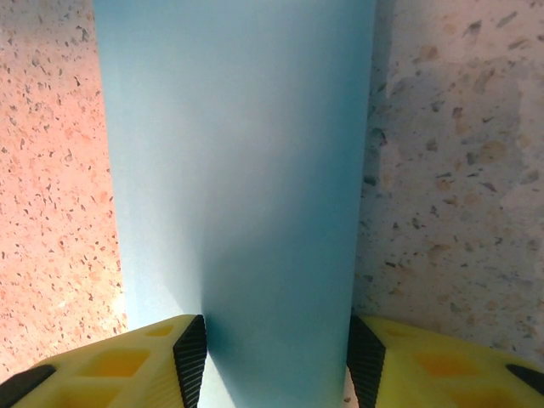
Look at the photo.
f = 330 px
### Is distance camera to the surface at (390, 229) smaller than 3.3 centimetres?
No.

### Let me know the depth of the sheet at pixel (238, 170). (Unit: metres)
0.087 metres.

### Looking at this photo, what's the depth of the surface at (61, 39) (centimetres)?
11.1 centimetres.

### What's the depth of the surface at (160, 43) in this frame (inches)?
3.6 inches.

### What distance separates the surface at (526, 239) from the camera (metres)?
0.071 metres.

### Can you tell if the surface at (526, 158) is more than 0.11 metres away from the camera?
No.

